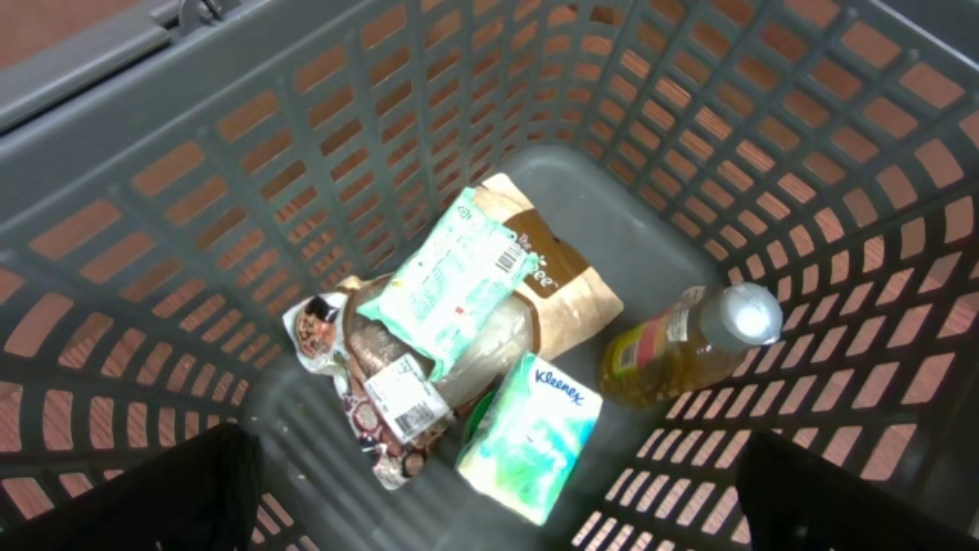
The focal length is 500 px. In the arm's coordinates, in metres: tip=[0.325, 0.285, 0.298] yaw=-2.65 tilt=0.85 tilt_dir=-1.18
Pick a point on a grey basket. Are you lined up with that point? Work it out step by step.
Grey basket: at (731, 138)
Spot straight below the gripper: (442, 471)
Offset right in the image ≈ 0.182 m
Offset up in the image ≈ 0.210 m
Image right, in the arm's axes = (cos(yaw), sin(yaw)) = (cos(-2.65), sin(-2.65)) = (-0.882, -0.472)
Image up, in the arm's axes = (-sin(yaw), cos(yaw)) = (0.472, -0.882)
Move = offset right × image right + offset up × image up = 0.182 × (-0.882, -0.472) + 0.210 × (0.472, -0.882) = (-0.061, -0.271) m
New position = tip + move = (0.325, 0.285) + (-0.061, -0.271) = (0.264, 0.014) m
Distance to move = √((-0.061)² + (-0.271)²) = 0.278 m
Lined up (within 0.02 m)? 0.278 ≥ 0.02, so no
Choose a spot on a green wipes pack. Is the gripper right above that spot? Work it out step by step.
Green wipes pack: at (470, 265)
Spot straight below the gripper: (442, 471)
Offset right in the image ≈ 0.011 m
Offset up in the image ≈ 0.136 m
Image right, in the arm's axes = (cos(yaw), sin(yaw)) = (cos(-2.65), sin(-2.65)) = (-0.882, -0.472)
Image up, in the arm's axes = (-sin(yaw), cos(yaw)) = (0.472, -0.882)
Move = offset right × image right + offset up × image up = 0.011 × (-0.882, -0.472) + 0.136 × (0.472, -0.882) = (0.054, -0.125) m
New position = tip + move = (0.325, 0.285) + (0.054, -0.125) = (0.379, 0.160) m
Distance to move = √(0.054² + (-0.125)²) = 0.136 m
Lined up (within 0.02 m)? 0.136 ≥ 0.02, so no
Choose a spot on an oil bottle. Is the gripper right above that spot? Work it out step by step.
Oil bottle: at (667, 358)
Spot straight below the gripper: (442, 471)
Offset right in the image ≈ 0.121 m
Offset up in the image ≈ 0.060 m
Image right, in the arm's axes = (cos(yaw), sin(yaw)) = (cos(-2.65), sin(-2.65)) = (-0.882, -0.472)
Image up, in the arm's axes = (-sin(yaw), cos(yaw)) = (0.472, -0.882)
Move = offset right × image right + offset up × image up = 0.121 × (-0.882, -0.472) + 0.060 × (0.472, -0.882) = (-0.078, -0.110) m
New position = tip + move = (0.325, 0.285) + (-0.078, -0.110) = (0.247, 0.175) m
Distance to move = √((-0.078)² + (-0.110)²) = 0.135 m
Lined up (within 0.02 m)? 0.135 ≥ 0.02, so no
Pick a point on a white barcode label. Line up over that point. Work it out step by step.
White barcode label: at (406, 398)
Spot straight below the gripper: (442, 471)
Offset right in the image ≈ -0.028 m
Offset up in the image ≈ 0.046 m
Image right, in the arm's axes = (cos(yaw), sin(yaw)) = (cos(-2.65), sin(-2.65)) = (-0.882, -0.472)
Image up, in the arm's axes = (-sin(yaw), cos(yaw)) = (0.472, -0.882)
Move = offset right × image right + offset up × image up = -0.028 × (-0.882, -0.472) + 0.046 × (0.472, -0.882) = (0.046, -0.027) m
New position = tip + move = (0.325, 0.285) + (0.046, -0.027) = (0.371, 0.258) m
Distance to move = √(0.046² + (-0.027)²) = 0.053 m
Lined up already (within 0.02 m)? 0.053 ≥ 0.02, so no
